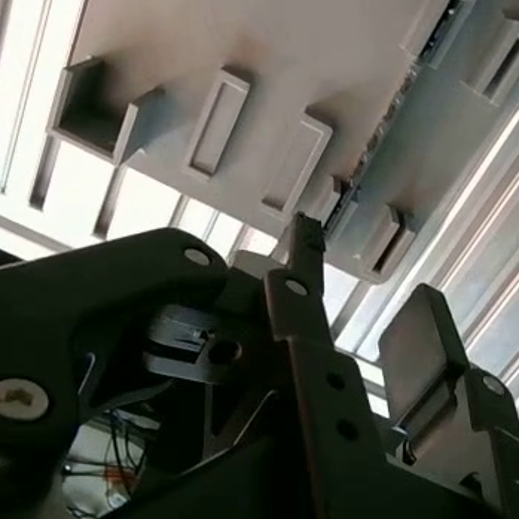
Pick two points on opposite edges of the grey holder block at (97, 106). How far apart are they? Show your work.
Real size ≈ 5.7 cm
Endpoints: (59, 89), (156, 134)
Apparent size = √((156 − 59)² + (134 − 89)²) = 107 px
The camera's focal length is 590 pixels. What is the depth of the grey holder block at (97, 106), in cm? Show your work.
Distance from the camera = focal length × real size ÷ apparent size = 590 × 5.7 ÷ 107 = 31.4 cm
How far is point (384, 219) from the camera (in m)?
0.33
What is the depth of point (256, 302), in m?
0.12
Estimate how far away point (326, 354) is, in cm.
9.9
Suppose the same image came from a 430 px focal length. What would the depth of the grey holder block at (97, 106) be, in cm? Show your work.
Distance from the camera = focal length × real size ÷ apparent size = 430 × 5.7 ÷ 107 = 22.9 cm
